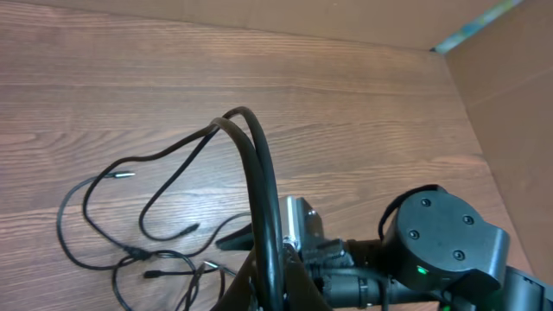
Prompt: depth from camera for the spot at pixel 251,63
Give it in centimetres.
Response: 65.3 centimetres

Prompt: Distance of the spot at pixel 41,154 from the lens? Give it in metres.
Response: 0.438 metres

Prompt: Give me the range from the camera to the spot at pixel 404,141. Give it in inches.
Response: 30.4 inches

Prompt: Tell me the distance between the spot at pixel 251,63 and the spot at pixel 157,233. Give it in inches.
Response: 16.4 inches

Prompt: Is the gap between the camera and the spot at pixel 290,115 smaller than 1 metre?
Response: yes

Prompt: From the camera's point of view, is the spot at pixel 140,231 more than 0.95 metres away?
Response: no

